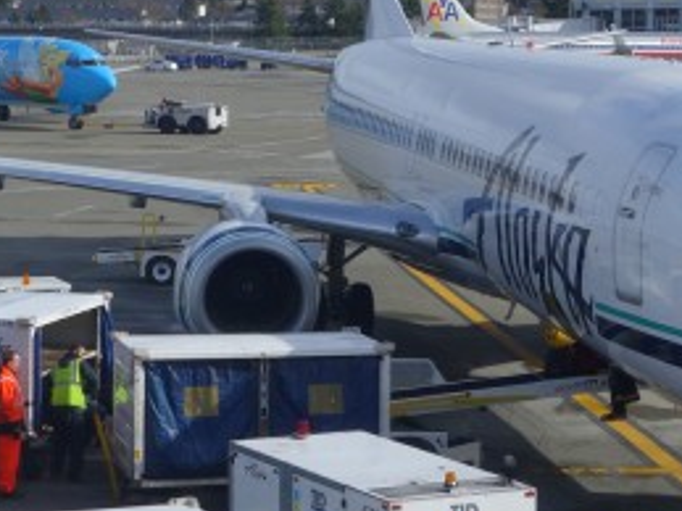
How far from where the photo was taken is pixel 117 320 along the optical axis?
113 feet

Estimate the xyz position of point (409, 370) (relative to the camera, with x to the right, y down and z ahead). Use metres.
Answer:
(0.97, 1.63, 28.23)

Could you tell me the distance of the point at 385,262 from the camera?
44.1 m

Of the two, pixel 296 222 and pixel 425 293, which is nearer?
pixel 296 222

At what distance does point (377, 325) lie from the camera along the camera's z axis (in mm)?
34699

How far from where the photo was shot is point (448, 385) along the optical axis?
24.1 metres

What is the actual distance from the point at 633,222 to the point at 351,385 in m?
3.87

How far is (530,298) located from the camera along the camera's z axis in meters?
24.0

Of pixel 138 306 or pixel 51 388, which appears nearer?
pixel 51 388

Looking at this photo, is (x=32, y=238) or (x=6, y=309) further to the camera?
(x=32, y=238)

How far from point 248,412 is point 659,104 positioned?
18.5 ft

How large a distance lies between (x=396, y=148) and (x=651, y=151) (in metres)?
13.1

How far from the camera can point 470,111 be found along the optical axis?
28.9 metres

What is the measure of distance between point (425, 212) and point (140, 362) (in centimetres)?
1001

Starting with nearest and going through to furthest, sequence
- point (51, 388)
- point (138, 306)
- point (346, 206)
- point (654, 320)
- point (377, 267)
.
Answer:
point (654, 320), point (51, 388), point (346, 206), point (138, 306), point (377, 267)

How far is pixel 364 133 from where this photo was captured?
1442 inches

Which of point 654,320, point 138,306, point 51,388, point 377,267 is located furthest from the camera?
point 377,267

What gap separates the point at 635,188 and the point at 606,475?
4.70 m

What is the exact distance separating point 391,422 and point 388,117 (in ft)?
35.8

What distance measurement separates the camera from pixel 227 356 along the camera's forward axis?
21343 mm

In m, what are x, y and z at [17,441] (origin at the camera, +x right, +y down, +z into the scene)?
(-3.62, 2.08, 21.78)

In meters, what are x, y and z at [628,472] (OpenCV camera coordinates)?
(3.40, 2.57, 23.78)

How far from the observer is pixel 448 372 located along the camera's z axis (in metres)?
30.3
